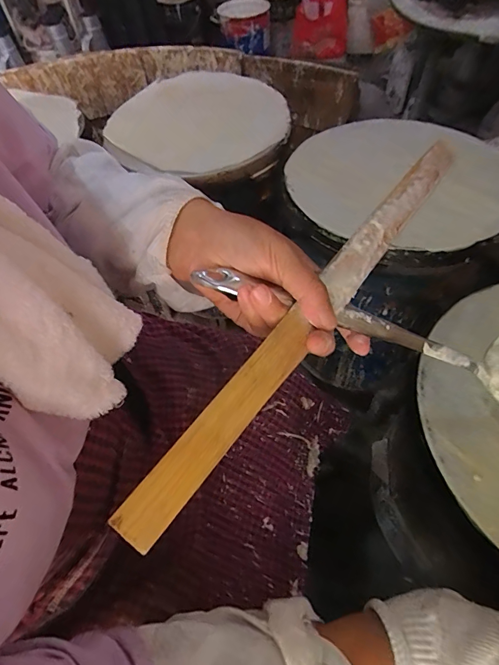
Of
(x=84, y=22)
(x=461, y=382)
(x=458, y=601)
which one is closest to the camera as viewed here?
(x=458, y=601)

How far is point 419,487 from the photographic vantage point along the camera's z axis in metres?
0.54

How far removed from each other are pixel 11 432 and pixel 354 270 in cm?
25.5

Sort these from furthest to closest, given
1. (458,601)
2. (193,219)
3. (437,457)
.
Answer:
(437,457), (458,601), (193,219)

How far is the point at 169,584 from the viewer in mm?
411

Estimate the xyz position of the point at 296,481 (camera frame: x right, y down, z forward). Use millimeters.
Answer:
(74, 238, 627)

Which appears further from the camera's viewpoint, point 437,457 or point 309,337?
point 437,457

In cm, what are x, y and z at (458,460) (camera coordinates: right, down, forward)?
(21.3, 13.0, 39.9)

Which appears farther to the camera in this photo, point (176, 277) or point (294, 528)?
point (294, 528)

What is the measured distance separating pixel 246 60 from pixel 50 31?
1339 millimetres

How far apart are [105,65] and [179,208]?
1358 millimetres

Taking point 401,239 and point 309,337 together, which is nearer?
point 309,337

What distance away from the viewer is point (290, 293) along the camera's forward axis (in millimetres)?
269

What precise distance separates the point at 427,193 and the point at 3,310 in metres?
0.34

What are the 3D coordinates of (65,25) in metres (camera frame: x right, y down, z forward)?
(-0.922, -1.539, 1.974)

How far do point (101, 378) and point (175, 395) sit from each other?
0.26 m

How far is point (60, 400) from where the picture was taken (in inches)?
9.56

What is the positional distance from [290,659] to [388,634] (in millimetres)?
88

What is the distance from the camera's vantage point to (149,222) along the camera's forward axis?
0.30m

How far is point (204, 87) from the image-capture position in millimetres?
939

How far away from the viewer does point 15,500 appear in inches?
8.98

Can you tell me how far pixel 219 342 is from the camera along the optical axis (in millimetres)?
608

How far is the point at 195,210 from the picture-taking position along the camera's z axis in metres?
0.29
